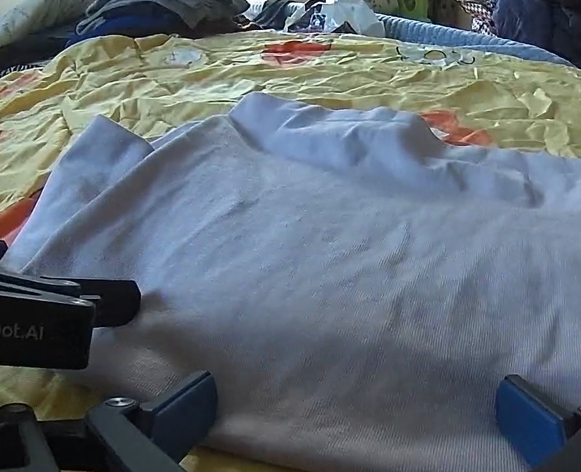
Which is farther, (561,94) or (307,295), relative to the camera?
(561,94)

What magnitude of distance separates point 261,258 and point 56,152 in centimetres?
24.3

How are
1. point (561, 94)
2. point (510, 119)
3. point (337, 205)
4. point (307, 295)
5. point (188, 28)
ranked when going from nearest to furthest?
point (307, 295)
point (337, 205)
point (510, 119)
point (561, 94)
point (188, 28)

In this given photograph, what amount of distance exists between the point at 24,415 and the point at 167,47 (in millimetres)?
702

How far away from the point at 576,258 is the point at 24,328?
0.707 ft

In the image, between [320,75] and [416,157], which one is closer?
[416,157]

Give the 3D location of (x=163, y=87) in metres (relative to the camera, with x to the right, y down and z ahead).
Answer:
(-0.137, -0.156, 0.487)

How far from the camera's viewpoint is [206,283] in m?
0.194

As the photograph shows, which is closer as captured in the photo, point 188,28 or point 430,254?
point 430,254

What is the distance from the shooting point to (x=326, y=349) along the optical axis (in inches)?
6.34

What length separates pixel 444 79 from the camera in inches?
19.50

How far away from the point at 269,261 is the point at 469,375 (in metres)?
0.094

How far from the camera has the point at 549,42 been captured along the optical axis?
1.198 metres

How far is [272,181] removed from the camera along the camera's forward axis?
0.865 ft

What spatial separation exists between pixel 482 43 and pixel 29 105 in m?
0.652

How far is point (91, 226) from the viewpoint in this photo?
0.222 metres

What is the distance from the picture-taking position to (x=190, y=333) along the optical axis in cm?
17.1

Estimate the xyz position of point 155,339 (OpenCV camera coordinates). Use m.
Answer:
(-0.050, 0.037, 0.170)

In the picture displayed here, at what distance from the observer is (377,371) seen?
0.151 m

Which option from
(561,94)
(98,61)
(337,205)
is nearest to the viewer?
(337,205)

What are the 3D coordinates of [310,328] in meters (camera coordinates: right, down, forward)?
(0.007, 0.032, 0.170)

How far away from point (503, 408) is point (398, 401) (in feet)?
0.107

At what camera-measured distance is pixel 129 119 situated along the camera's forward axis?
15.49 inches
